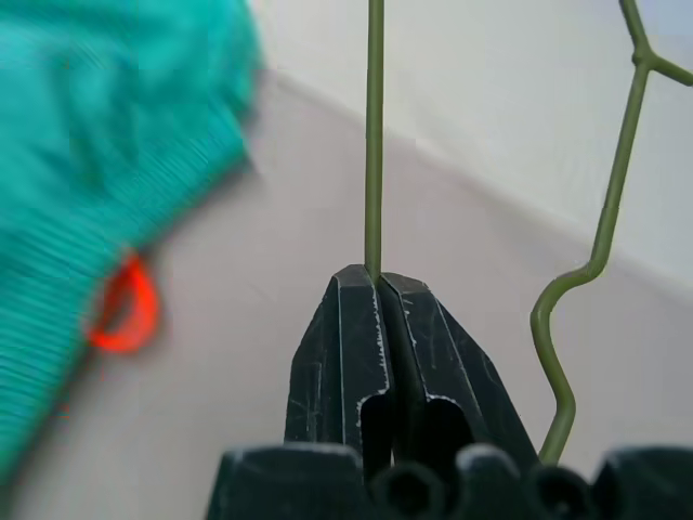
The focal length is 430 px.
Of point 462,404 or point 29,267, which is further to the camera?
point 29,267

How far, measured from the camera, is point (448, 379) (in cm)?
6.2

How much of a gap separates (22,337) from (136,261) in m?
0.051

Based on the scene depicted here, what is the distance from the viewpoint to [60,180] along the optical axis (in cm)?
16.6

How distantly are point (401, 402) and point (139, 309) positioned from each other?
0.460 ft

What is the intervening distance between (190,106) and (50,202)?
84 millimetres

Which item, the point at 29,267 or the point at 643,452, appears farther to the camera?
the point at 29,267

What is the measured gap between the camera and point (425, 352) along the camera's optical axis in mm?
65

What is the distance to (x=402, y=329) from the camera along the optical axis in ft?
0.228

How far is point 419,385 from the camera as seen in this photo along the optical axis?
0.199ft

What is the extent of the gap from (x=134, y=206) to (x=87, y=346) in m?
0.060

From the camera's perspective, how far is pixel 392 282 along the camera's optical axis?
81 mm

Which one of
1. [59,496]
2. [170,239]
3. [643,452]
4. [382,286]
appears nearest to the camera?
[643,452]

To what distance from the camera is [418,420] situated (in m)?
0.060

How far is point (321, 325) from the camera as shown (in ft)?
0.236

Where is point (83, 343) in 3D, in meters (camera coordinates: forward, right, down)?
(0.157, -0.095, 0.031)

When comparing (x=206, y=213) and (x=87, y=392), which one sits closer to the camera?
(x=87, y=392)

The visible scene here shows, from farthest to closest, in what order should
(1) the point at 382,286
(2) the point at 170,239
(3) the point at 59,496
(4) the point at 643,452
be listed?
(2) the point at 170,239, (3) the point at 59,496, (1) the point at 382,286, (4) the point at 643,452

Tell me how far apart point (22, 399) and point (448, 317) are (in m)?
0.141

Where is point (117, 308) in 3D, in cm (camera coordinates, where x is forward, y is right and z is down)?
(16.9, -8.9, 1.9)

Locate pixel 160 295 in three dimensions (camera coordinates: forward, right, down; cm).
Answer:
(17.6, -7.4, 1.5)

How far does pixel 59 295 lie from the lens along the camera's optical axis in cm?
15.0
